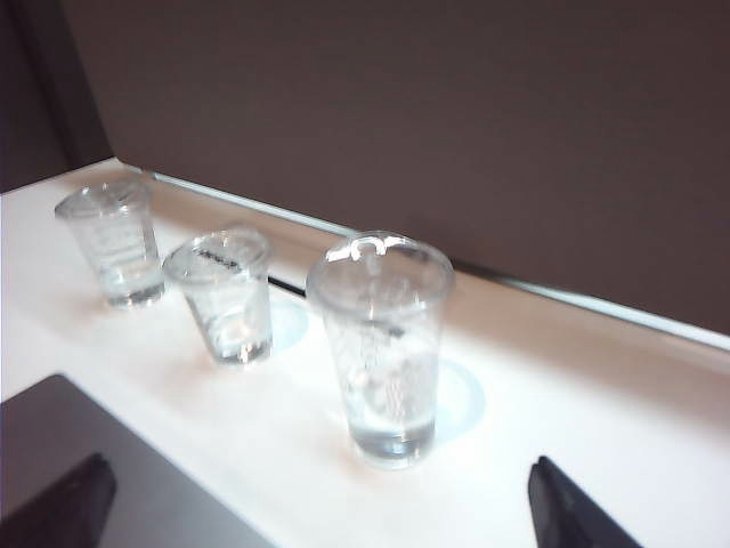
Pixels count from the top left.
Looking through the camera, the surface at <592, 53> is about 401 mm away.
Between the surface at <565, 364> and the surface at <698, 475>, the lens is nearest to the surface at <698, 475>.
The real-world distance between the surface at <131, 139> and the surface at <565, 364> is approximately 838 mm.
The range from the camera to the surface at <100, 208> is 540 mm.
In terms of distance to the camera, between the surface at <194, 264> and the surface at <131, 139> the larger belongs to the surface at <131, 139>.
